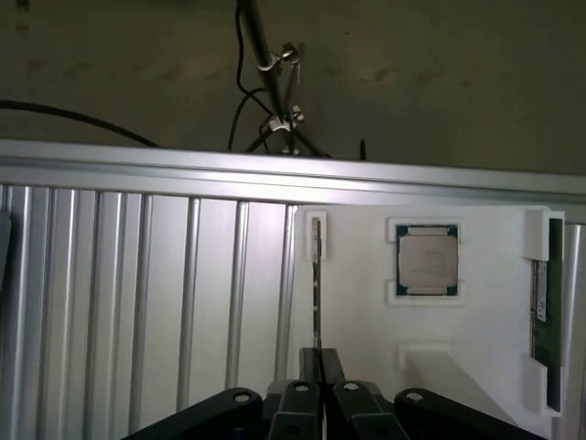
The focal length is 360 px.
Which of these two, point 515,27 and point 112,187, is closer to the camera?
point 112,187

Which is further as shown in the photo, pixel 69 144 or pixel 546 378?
pixel 69 144

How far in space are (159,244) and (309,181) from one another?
0.434 ft

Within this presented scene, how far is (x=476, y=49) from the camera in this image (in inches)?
44.74

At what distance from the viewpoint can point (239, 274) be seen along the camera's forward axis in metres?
0.291

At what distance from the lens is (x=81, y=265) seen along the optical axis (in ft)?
0.972

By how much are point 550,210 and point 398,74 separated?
3.246 feet

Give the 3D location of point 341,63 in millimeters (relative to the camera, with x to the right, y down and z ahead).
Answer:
(156, -513, 1147)

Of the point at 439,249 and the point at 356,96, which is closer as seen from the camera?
the point at 439,249

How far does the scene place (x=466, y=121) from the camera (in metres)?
1.125

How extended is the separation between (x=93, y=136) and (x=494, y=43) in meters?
1.321

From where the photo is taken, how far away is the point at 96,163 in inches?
11.70

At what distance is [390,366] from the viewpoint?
0.906 feet

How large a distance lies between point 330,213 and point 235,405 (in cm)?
19.9

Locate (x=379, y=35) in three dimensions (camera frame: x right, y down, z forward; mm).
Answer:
(280, -605, 1147)

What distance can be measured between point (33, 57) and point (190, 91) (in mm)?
544

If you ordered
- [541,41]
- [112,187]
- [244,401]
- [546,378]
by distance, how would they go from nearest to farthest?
1. [244,401]
2. [546,378]
3. [112,187]
4. [541,41]

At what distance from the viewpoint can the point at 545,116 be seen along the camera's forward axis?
3.666 ft

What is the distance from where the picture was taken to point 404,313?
0.901 ft

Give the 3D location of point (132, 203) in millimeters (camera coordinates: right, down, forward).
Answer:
(-131, -17, 294)

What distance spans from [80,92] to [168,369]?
1190 mm

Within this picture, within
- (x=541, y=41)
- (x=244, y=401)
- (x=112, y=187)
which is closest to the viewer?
(x=244, y=401)

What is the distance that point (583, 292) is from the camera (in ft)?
0.914
